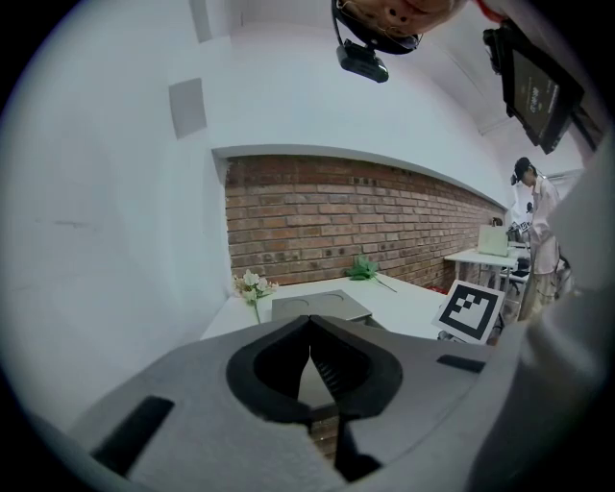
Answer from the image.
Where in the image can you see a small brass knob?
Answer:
This photo doesn't show any small brass knob.
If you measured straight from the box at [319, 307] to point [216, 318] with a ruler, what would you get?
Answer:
It comes to 348 mm.
